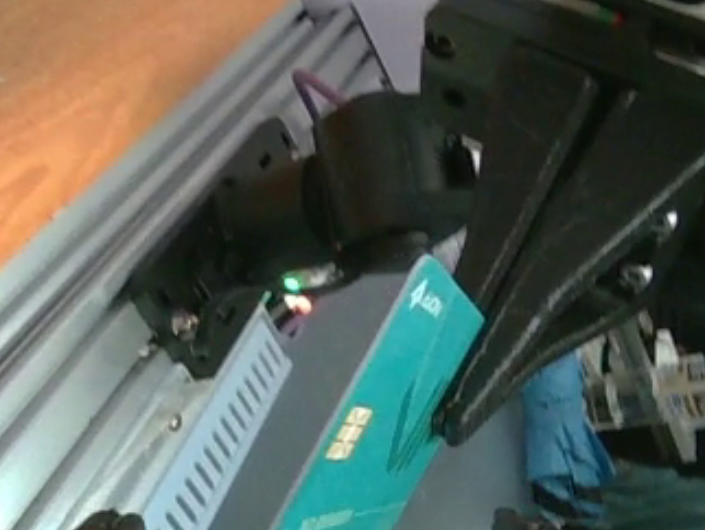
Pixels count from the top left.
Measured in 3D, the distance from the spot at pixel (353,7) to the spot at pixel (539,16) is 575 millimetres.
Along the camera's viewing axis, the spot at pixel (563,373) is 819 millimetres out.
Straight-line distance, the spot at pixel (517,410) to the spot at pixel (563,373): 59 millimetres.
